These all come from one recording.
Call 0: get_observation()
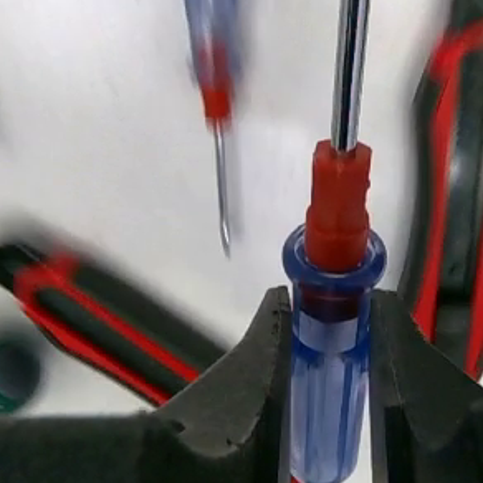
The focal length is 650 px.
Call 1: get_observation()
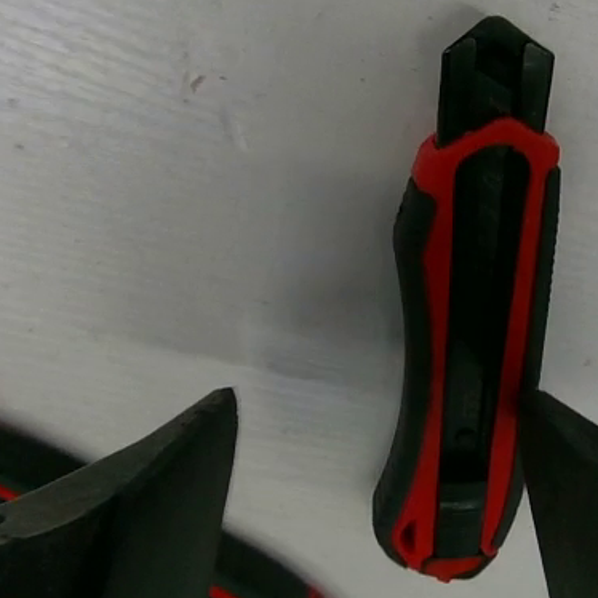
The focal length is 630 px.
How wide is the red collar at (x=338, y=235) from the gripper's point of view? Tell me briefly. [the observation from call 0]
Somewhere near 1.1 cm.
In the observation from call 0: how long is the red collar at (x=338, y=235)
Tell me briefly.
Looks like 2.3 cm.
